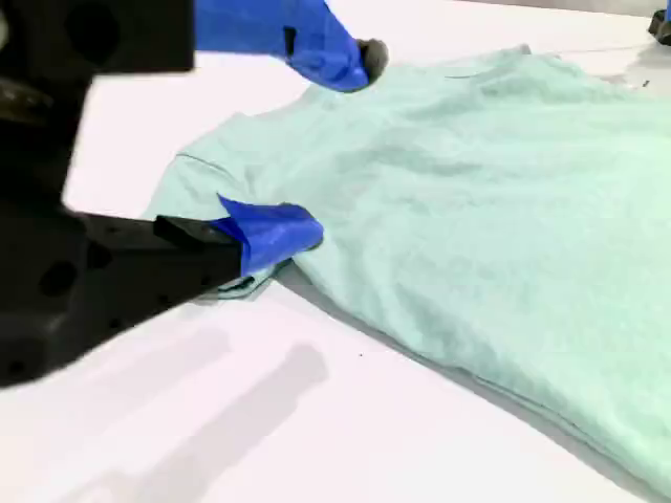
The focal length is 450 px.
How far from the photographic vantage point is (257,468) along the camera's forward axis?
12.6 centimetres

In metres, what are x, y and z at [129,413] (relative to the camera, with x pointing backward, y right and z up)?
(-0.140, -0.070, -0.057)

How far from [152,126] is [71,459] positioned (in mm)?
234

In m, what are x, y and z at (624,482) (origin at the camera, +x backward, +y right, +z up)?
(-0.120, 0.068, -0.068)

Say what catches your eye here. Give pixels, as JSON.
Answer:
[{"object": "tshirt", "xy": [503, 210]}]

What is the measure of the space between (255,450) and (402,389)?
0.047 metres

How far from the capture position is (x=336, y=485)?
12.1cm

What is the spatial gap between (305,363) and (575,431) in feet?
0.270

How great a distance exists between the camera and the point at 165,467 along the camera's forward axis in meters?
0.127

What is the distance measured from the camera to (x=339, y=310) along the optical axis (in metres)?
0.169

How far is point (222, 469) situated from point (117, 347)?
0.211 ft

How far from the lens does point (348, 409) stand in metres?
0.138

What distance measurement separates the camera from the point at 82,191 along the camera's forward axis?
23.8 centimetres

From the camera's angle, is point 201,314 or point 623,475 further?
point 201,314

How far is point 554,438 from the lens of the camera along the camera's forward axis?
0.130m

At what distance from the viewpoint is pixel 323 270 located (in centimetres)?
17.4
